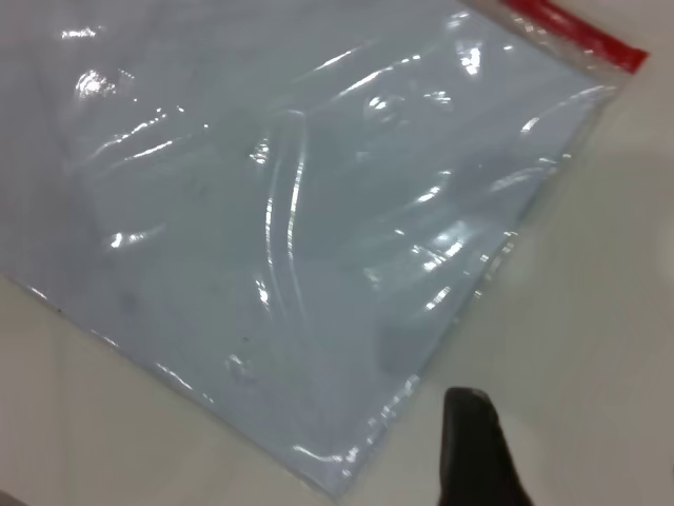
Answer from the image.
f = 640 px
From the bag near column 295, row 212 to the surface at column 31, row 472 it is 19.2 centimeters.
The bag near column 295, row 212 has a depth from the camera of 29.9 centimeters.
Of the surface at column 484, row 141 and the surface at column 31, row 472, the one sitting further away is the surface at column 31, row 472.
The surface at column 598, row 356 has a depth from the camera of 28.4 centimeters.
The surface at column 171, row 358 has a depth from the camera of 31.3 centimeters.
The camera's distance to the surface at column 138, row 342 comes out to 31.5 centimeters.
